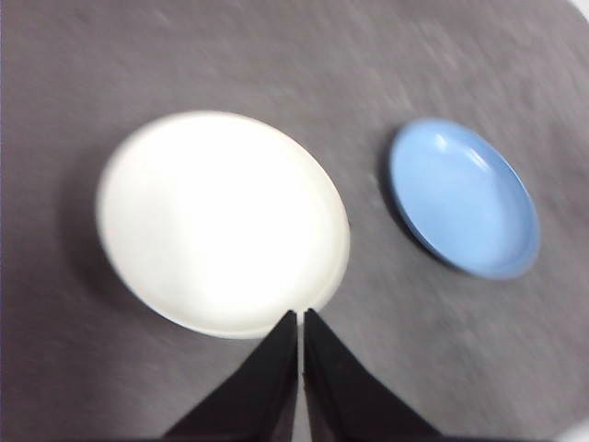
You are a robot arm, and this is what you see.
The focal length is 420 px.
left or right the blue plate at (x=465, y=198) - Right.
axial distance tip to the blue plate at (x=465, y=198) - 37.1 centimetres.
